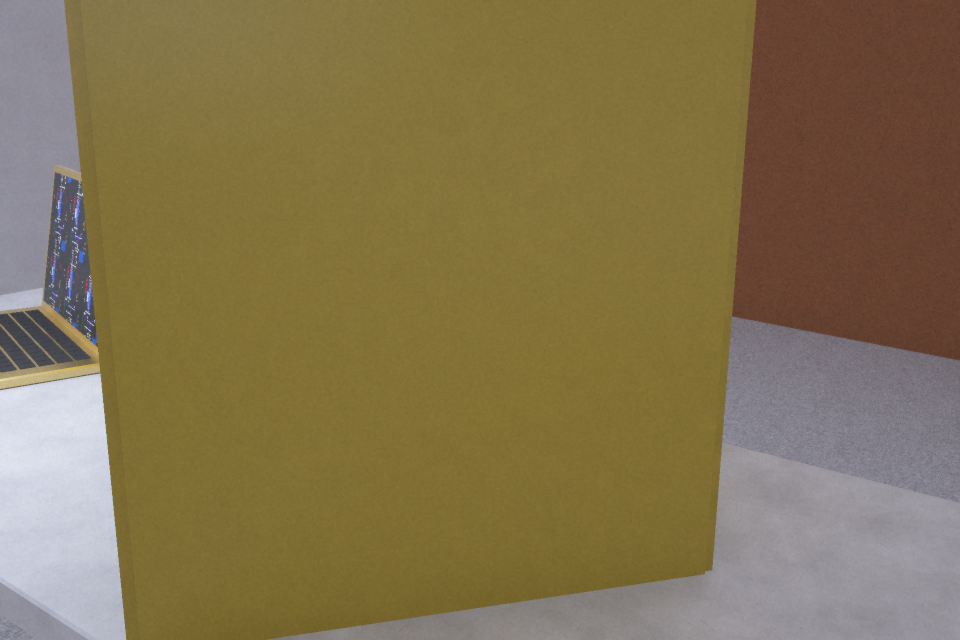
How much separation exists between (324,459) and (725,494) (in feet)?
1.195

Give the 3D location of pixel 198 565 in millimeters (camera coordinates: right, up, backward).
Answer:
(-160, -140, -547)

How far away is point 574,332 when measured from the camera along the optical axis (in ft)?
1.891

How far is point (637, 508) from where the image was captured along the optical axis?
62.0cm

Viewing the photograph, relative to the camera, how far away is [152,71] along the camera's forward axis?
18.76 inches

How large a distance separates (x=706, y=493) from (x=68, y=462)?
53.5 centimetres

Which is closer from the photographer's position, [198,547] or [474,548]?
[198,547]

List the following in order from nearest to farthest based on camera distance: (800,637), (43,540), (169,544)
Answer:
(169,544) < (800,637) < (43,540)

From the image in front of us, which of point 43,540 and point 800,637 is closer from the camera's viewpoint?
point 800,637

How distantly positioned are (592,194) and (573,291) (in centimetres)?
5.8

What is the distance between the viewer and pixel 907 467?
2.823 m

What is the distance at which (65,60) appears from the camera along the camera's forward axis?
12.892ft

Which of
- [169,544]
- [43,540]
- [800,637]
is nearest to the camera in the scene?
[169,544]

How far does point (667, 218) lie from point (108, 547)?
1.464 feet

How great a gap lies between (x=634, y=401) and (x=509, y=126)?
0.189m

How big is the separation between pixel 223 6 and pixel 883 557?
0.556 m

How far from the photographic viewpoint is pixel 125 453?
520 millimetres

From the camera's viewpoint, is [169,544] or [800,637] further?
[800,637]

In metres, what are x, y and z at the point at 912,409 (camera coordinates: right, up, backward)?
(1.487, -0.308, -3.305)

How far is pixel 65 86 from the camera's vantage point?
3948 millimetres

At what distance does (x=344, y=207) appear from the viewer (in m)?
0.520

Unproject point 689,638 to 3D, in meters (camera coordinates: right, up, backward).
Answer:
(0.125, -0.191, -0.575)

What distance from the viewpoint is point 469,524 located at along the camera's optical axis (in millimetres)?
589
